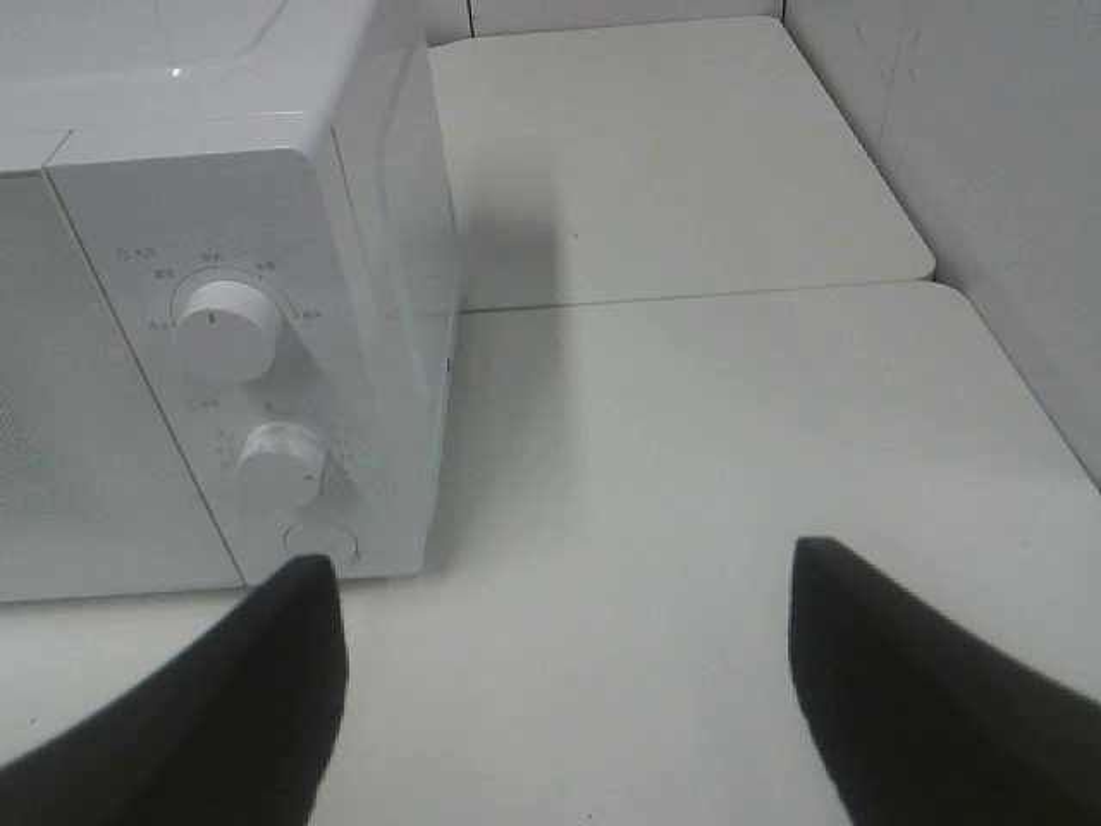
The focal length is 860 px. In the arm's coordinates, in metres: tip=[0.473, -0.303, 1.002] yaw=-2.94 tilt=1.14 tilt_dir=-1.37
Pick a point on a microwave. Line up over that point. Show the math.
Microwave: pixel (231, 271)
Going straight down, the gripper lands: below the picture
Error right in the picture ~ -0.115 m
Error up in the picture ~ 0.194 m
Picture right, in the arm's axes = (cos(yaw), sin(yaw)) = (cos(-2.94), sin(-2.94)) = (-0.980, -0.200)
Picture up, in the arm's axes = (-sin(yaw), cos(yaw)) = (0.200, -0.980)
Move = error right * picture right + error up * picture up = -0.115 * (-0.980, -0.200) + 0.194 * (0.200, -0.980) = (0.152, -0.167) m
Target = tip + move = (0.473, -0.303) + (0.152, -0.167) = (0.625, -0.470) m
Distance to move = sqrt(0.152**2 + (-0.167)**2) = 0.226 m
Lined up to begin with (within 0.02 m)? 0.226 >= 0.02, so no
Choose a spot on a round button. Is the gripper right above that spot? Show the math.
Round button: pixel (231, 326)
Going straight down, the gripper lands: below the picture
Error right in the picture ~ -0.114 m
Error up in the picture ~ 0.180 m
Picture right, in the arm's axes = (cos(yaw), sin(yaw)) = (cos(-2.94), sin(-2.94)) = (-0.980, -0.200)
Picture up, in the arm's axes = (-sin(yaw), cos(yaw)) = (0.200, -0.980)
Move = error right * picture right + error up * picture up = -0.114 * (-0.980, -0.200) + 0.180 * (0.200, -0.980) = (0.148, -0.154) m
Target = tip + move = (0.473, -0.303) + (0.148, -0.154) = (0.621, -0.457) m
Distance to move = sqrt(0.148**2 + (-0.154)**2) = 0.214 m
Lined up (within 0.02 m)? 0.214 >= 0.02, so no
